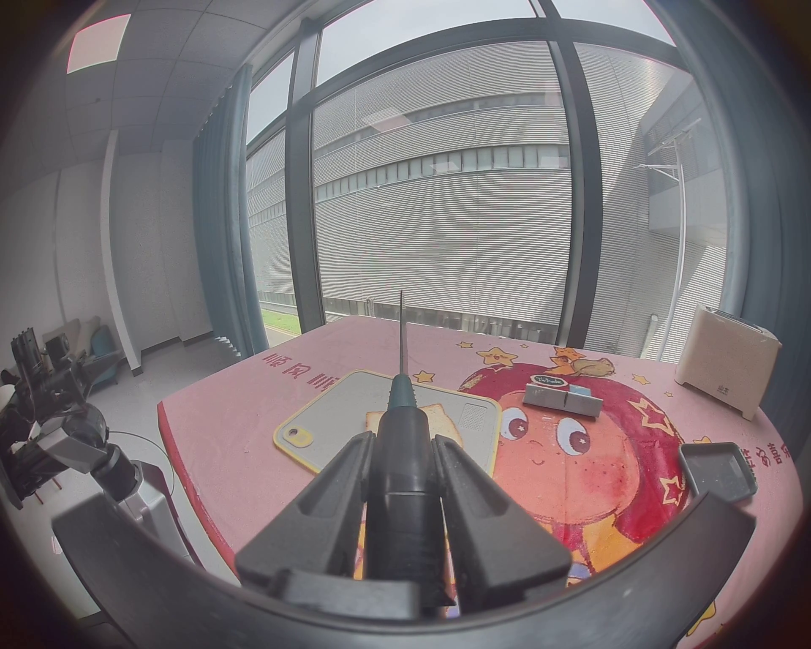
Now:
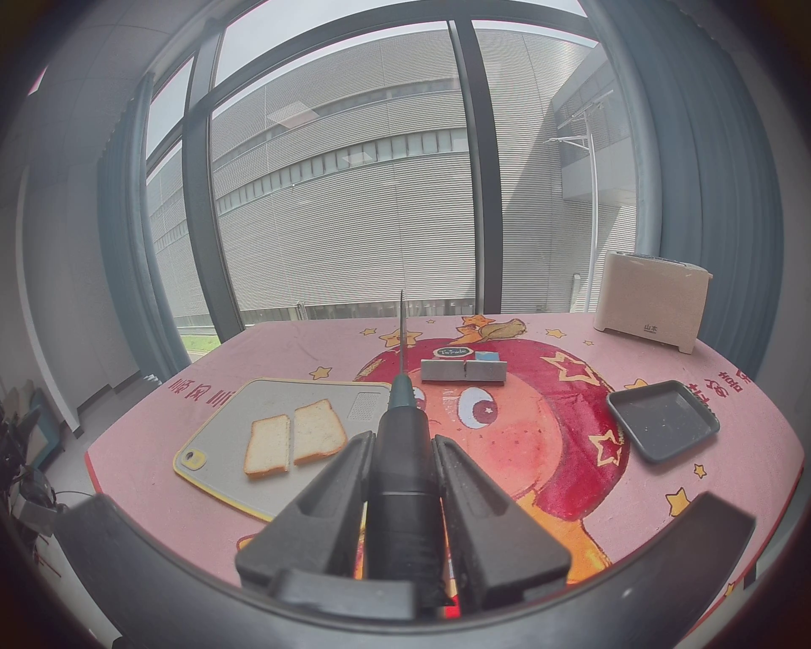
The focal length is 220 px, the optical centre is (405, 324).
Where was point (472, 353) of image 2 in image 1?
[566, 384]
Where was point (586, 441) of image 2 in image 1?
[657, 481]
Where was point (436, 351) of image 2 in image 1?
[533, 377]
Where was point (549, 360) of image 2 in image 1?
[634, 405]
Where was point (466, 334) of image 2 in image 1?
[560, 366]
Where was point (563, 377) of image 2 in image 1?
[645, 422]
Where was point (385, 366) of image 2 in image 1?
[487, 382]
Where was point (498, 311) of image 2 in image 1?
[581, 345]
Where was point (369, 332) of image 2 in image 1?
[466, 346]
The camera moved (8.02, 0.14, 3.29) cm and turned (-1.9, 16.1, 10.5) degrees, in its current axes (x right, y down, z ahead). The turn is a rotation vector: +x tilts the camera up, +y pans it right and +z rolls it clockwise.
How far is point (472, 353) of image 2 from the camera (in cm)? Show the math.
Match in image 1: (566, 384)
Lens distortion: too large to triangulate
Depth by eye ~ 35.4 cm
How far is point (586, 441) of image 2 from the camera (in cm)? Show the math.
Match in image 1: (657, 481)
Lens distortion: too large to triangulate
Depth by eye ~ 16.6 cm
